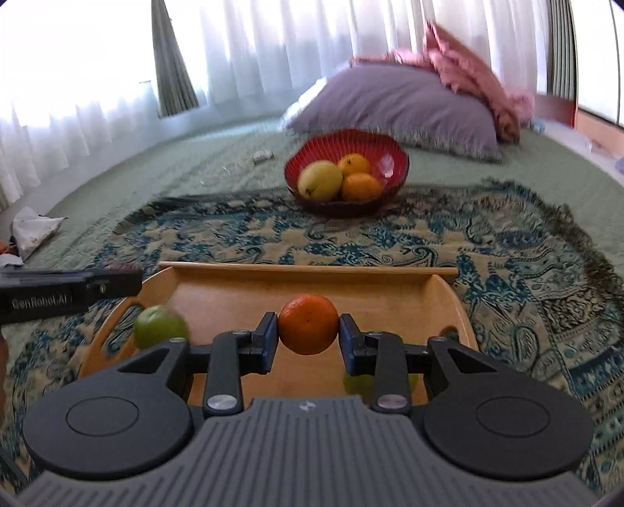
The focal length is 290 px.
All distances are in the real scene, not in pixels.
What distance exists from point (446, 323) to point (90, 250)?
660mm

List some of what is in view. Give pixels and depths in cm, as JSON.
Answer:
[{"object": "purple pillow", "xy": [397, 105], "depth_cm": 72.3}, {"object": "red bowl", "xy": [385, 150], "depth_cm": 50.0}, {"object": "orange", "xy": [307, 323], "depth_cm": 13.2}, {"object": "yellow fruit", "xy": [320, 179], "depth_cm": 45.2}, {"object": "blue-and-beige patterned cloth", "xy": [507, 254], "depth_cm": 31.8}]

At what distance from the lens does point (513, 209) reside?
40.2cm

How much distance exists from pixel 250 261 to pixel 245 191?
9.86 inches

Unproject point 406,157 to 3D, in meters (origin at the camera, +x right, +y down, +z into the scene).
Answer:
(0.168, -0.155, 0.461)

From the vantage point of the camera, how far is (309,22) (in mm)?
1172

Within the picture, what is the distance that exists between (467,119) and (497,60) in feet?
2.921

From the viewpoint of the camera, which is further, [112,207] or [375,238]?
[112,207]

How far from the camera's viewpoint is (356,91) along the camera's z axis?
0.799 m

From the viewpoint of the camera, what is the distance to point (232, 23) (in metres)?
1.218

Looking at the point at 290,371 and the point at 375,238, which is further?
the point at 375,238

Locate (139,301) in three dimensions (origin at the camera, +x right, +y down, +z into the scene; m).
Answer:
(-0.201, 0.064, 0.304)

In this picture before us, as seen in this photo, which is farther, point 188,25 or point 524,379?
point 188,25

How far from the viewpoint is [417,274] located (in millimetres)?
292

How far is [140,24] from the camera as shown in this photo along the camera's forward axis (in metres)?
1.128

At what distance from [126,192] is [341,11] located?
1.293m

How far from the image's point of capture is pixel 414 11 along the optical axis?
992 mm

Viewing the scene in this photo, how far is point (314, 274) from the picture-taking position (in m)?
0.319
